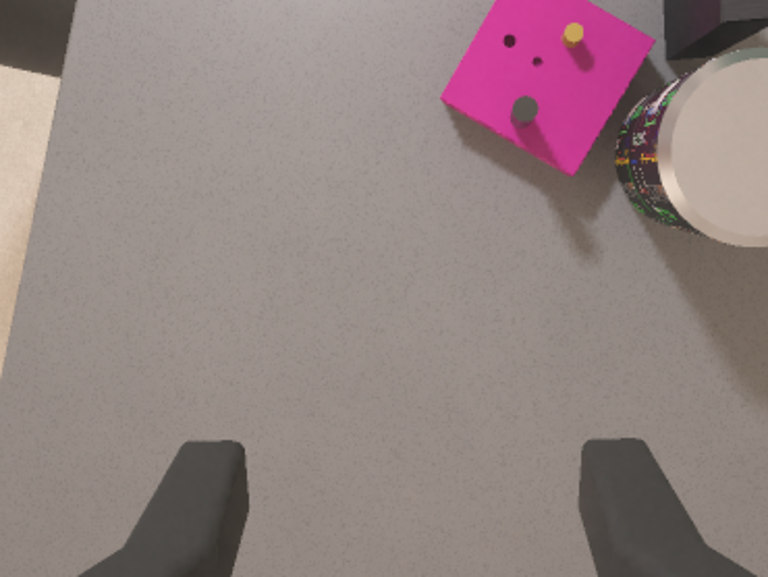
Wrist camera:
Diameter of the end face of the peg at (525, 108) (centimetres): 1
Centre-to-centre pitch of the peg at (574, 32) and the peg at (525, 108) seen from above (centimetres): 4
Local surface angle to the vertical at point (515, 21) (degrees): 90
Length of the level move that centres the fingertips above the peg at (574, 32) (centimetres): 11
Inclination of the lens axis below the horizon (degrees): 81
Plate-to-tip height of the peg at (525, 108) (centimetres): 6
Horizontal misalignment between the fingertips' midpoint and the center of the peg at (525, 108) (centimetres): 7
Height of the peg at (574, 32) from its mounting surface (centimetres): 2
